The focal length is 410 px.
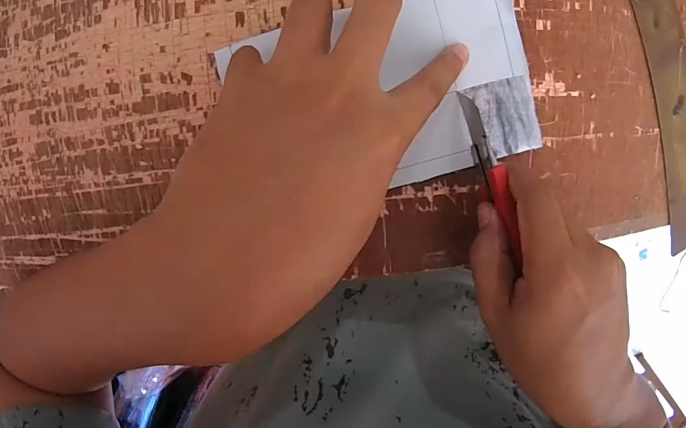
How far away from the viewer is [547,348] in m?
0.163

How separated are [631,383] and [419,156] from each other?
0.193m

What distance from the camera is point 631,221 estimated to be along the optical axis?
0.249 metres

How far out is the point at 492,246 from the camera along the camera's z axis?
20.2 cm

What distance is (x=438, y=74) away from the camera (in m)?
0.184

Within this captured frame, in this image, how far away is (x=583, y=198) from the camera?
0.243m

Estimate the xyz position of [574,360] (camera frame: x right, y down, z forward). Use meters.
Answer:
(0.108, 0.074, 0.162)

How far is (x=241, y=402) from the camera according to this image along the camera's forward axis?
263 mm

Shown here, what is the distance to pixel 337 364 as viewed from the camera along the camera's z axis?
27.6 centimetres

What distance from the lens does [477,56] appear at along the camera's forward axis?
20.7 centimetres

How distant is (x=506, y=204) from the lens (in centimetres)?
20.3

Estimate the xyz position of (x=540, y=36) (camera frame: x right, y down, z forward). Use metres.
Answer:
(0.117, -0.106, 0.204)

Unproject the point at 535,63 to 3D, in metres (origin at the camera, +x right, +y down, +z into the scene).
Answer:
(0.115, -0.090, 0.211)
